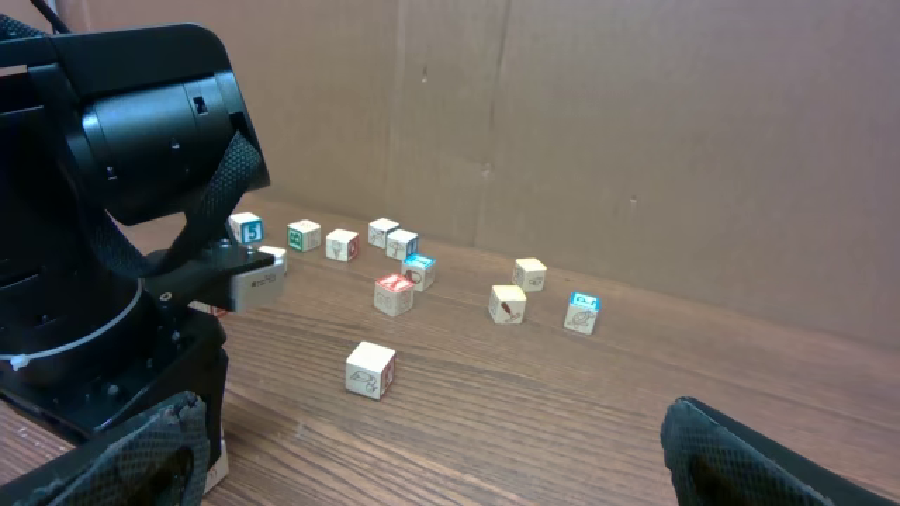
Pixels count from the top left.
Taken left-right from the claw, the pale wooden cube seen at (370, 360) is located 6.1 cm left.
The forward offset of the pale wooden cube seen at (370, 360) from the gripper's fingertips along the gripper's pointing direction is 21.8 cm.
